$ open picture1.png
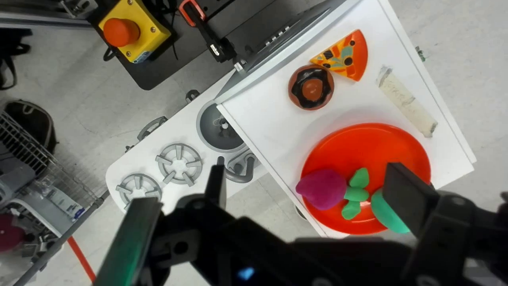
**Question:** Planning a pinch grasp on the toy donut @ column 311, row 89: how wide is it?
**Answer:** 5.8 centimeters

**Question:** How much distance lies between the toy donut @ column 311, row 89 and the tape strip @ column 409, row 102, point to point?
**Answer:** 14.0 centimeters

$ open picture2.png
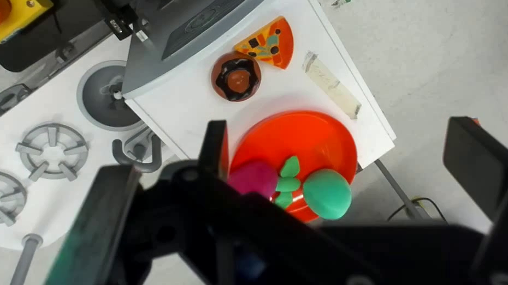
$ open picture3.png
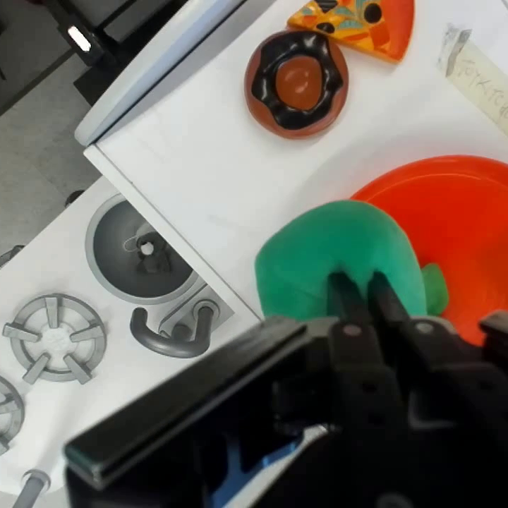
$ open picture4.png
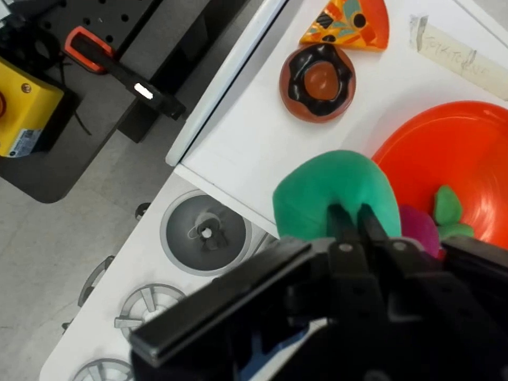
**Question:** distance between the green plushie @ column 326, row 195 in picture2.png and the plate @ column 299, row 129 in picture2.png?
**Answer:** 9.4 centimeters

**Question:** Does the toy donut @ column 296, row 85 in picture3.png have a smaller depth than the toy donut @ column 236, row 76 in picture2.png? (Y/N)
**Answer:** Y

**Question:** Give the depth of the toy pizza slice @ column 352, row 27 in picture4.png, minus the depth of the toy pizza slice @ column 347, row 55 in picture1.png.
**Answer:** -7.0 centimeters

